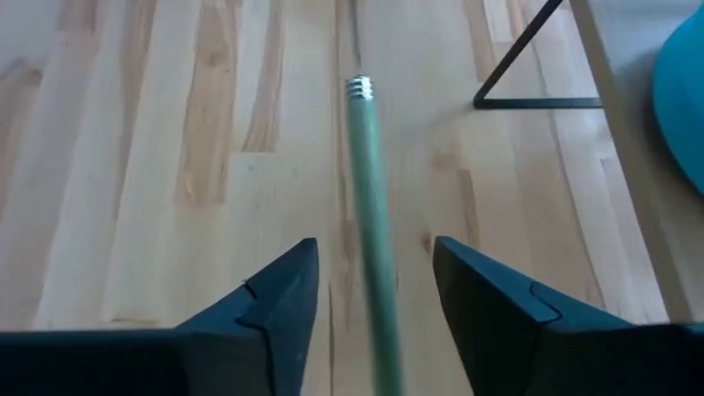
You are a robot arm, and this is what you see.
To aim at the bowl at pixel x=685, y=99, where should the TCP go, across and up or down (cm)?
right: 13.7 centimeters, up: 4.0 centimeters
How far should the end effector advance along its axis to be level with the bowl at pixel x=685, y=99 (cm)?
6.6 centimeters
